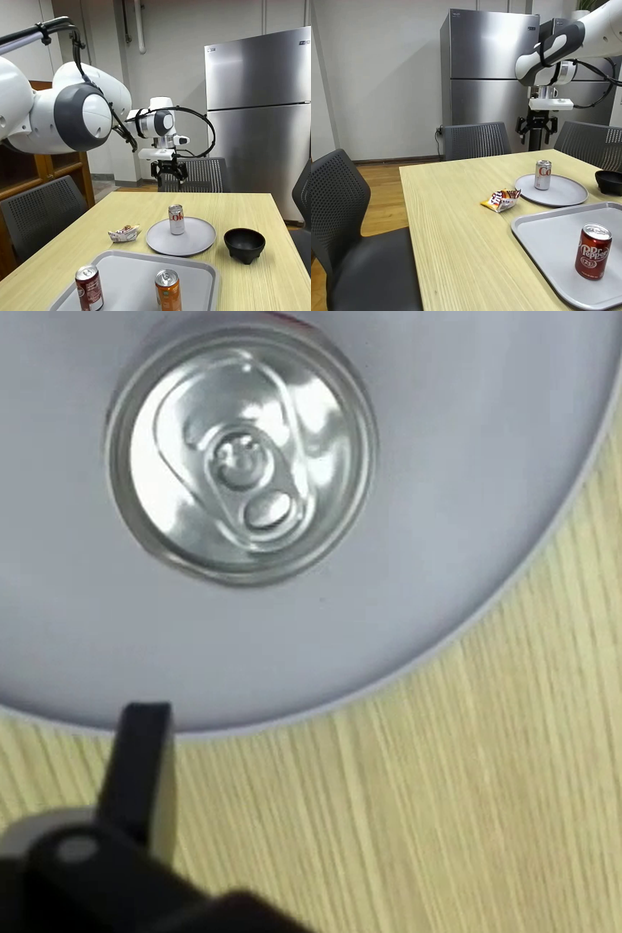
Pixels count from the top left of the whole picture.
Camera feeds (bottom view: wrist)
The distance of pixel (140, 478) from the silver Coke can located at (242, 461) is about 0.8 inches.
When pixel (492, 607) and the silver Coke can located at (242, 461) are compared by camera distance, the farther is pixel (492, 607).
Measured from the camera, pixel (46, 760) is 13.9 inches away.
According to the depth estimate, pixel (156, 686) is 13.3 inches from the camera.
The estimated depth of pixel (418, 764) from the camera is 14.2 inches.
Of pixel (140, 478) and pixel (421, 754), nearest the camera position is pixel (140, 478).
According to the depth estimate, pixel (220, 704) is 13.4 inches from the camera.
